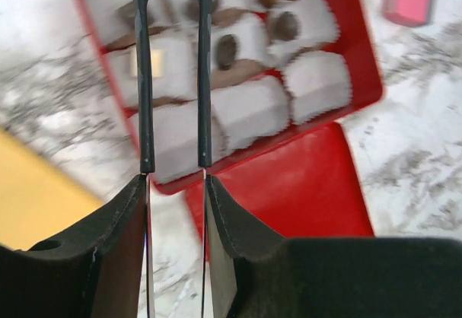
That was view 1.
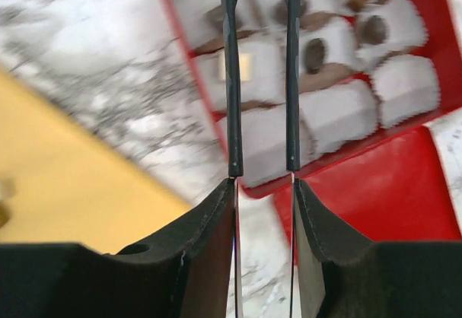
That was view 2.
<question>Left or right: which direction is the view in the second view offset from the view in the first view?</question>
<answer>Left.</answer>
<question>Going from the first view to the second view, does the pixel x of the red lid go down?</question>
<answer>No.</answer>
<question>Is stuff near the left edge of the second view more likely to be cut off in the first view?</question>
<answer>Yes.</answer>
